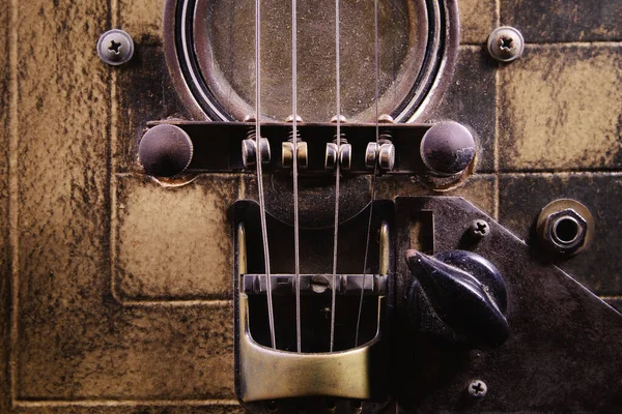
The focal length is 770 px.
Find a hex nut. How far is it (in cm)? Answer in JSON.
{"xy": [565, 228], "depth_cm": 24.9}
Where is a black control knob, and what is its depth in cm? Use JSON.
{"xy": [459, 297], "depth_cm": 21.3}
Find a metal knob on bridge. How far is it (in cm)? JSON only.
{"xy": [447, 148], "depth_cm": 22.2}
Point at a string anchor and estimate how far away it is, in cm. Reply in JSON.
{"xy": [382, 148], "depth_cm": 22.3}
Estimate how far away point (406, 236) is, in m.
0.245
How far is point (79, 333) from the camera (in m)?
0.251
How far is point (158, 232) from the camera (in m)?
0.250
